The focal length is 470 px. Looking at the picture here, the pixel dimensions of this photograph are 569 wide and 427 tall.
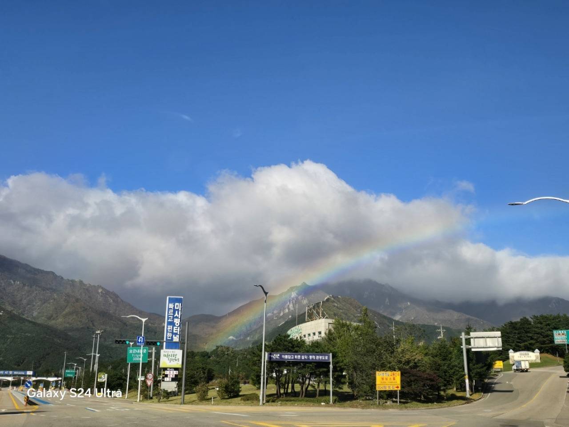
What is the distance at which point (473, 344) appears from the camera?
6419 cm

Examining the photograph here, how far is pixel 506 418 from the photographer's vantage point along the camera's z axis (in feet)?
114

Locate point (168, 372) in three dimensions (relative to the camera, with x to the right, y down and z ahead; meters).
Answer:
(-18.98, 26.11, 77.62)

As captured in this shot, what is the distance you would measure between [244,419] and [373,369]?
87.9 ft

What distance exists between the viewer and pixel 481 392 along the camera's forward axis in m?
72.4

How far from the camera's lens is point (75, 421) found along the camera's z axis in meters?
27.7

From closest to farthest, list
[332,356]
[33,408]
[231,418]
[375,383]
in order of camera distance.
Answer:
[231,418] → [33,408] → [375,383] → [332,356]

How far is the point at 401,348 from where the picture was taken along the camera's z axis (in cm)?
6956

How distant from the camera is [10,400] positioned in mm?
65688

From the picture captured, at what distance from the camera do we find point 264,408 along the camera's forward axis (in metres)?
44.2

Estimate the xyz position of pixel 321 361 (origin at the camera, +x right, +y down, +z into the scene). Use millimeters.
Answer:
(4393, 17707, 56750)

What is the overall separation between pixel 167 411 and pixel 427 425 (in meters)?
22.1

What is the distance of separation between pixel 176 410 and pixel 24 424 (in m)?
17.6

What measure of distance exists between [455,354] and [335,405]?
1291 inches

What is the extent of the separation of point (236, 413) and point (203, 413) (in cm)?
275

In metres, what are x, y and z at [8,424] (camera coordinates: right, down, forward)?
(-15.06, 11.50, 25.83)

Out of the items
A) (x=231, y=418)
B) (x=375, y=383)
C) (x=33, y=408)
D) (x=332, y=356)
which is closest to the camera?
(x=231, y=418)

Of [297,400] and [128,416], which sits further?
[297,400]

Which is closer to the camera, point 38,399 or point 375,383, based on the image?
point 375,383

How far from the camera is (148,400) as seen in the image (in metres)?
73.5

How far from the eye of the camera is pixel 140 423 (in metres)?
26.9

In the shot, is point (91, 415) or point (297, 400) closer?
point (91, 415)

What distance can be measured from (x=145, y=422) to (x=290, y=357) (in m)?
30.6
